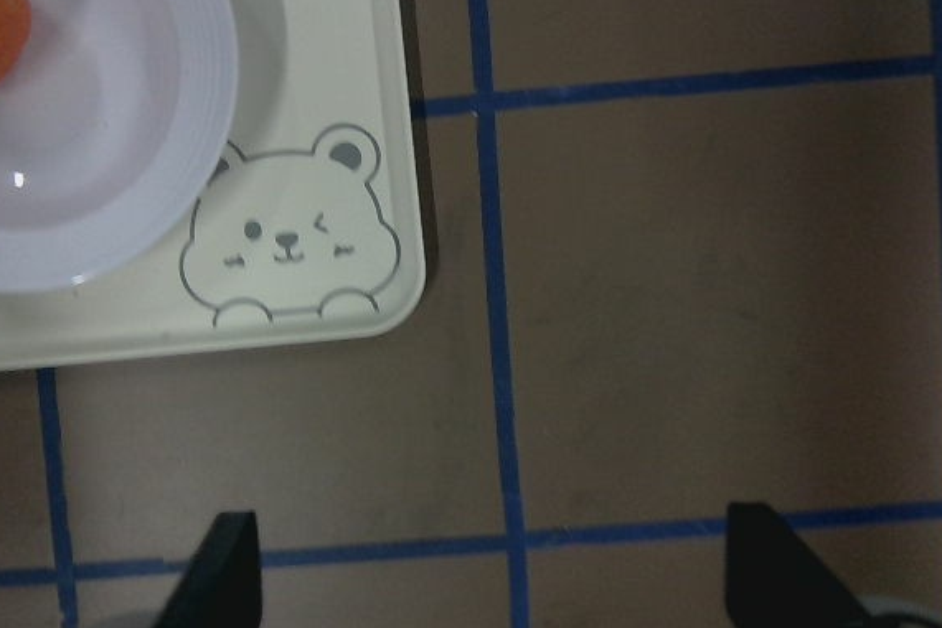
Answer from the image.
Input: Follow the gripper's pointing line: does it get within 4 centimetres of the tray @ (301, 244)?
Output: No
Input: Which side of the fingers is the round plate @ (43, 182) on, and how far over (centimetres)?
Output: Maybe 21.7 centimetres left.
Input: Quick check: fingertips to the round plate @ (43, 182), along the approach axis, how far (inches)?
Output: Close to 10.0 inches.
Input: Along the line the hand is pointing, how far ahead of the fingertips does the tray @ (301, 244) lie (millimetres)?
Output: That'd be 250 millimetres.
